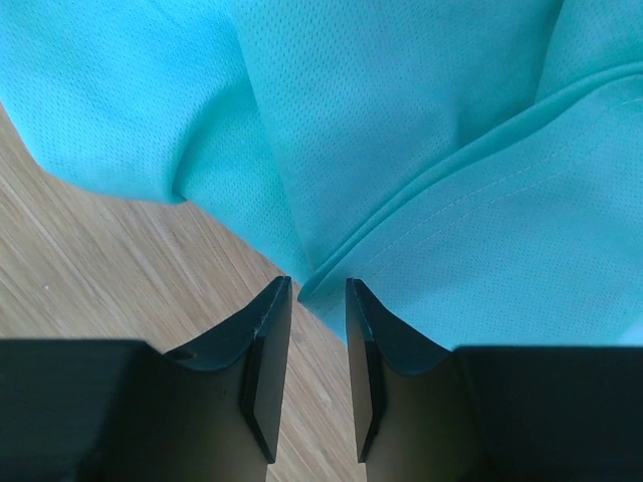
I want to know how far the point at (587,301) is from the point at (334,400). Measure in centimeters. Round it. 13
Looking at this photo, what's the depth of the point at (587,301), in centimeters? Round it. 16
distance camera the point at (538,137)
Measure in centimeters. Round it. 13
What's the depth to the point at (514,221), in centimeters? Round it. 15
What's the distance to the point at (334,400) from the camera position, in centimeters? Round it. 21
